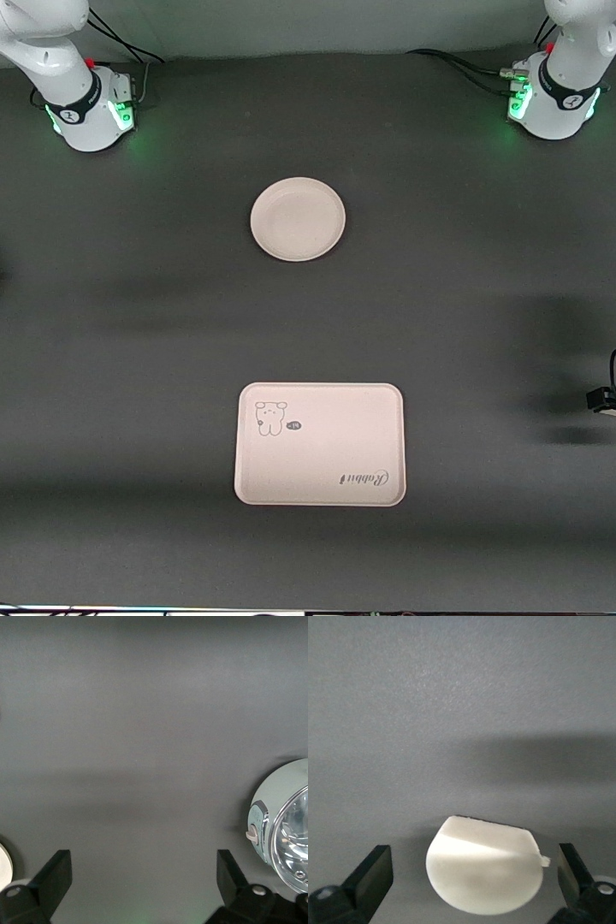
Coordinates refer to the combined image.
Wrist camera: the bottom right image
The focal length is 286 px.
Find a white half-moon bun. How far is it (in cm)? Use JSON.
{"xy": [483, 866], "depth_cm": 15.4}
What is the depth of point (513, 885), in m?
0.15
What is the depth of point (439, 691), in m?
0.17
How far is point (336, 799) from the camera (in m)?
0.19
